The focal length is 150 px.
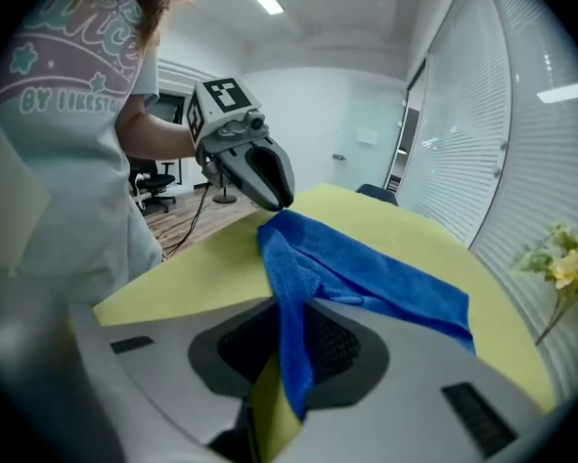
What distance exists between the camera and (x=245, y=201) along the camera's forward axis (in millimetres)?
2429

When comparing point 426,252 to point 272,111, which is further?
point 272,111

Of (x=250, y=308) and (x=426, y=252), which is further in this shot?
(x=426, y=252)

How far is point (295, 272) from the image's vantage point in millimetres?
135

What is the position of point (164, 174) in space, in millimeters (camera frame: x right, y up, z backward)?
(-1914, 852, -1793)

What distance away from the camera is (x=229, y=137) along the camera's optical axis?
0.160m

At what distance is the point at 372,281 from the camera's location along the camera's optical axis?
0.136 meters

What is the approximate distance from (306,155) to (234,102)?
2390 millimetres

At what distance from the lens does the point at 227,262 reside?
14.3 cm

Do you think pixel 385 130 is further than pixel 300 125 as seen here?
No

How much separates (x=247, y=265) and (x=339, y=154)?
7.804 feet

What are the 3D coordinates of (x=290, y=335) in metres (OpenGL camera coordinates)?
(0.001, -0.080, -0.101)

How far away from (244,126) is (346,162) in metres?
2.277

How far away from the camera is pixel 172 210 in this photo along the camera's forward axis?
1.768 metres

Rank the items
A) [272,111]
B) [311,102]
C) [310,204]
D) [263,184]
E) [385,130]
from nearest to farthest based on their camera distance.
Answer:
[263,184]
[310,204]
[385,130]
[311,102]
[272,111]

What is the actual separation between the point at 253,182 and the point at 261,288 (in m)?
0.119

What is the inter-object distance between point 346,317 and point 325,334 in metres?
0.018

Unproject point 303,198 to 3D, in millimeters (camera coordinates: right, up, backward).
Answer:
(39, 89, -386)

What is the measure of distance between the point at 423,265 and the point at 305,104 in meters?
2.716

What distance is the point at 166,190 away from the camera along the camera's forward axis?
81.97 inches

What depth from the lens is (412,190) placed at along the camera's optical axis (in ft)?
2.965

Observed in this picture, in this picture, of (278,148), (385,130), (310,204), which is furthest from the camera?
(385,130)

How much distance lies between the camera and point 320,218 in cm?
28.3
